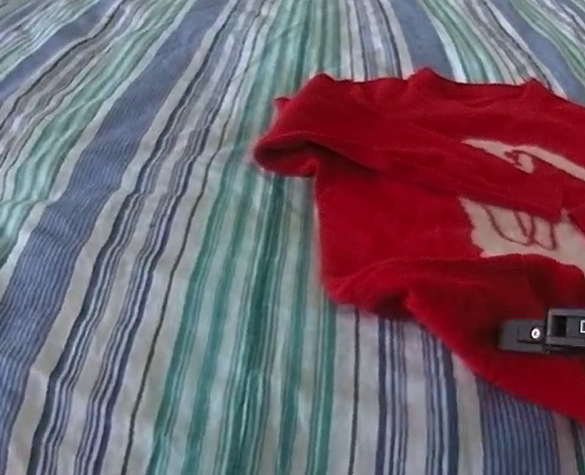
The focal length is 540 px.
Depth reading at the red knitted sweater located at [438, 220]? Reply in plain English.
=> The depth is 40.0 cm.
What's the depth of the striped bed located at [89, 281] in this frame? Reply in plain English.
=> Estimated at 35.2 cm.
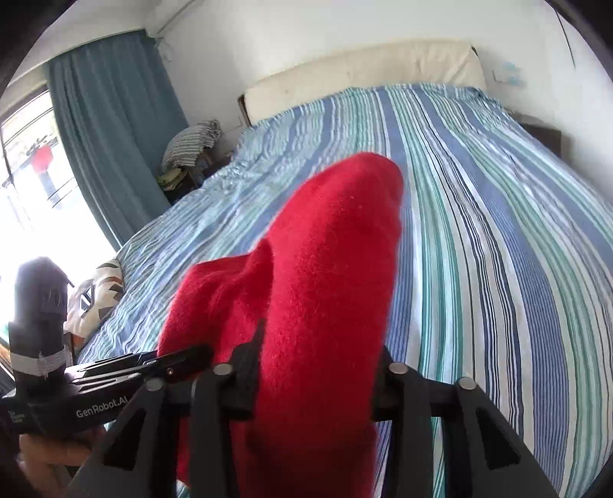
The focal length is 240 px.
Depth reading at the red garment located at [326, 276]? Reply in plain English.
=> The depth is 9.5 cm.
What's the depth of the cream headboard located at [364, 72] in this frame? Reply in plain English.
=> Estimated at 98.6 cm.
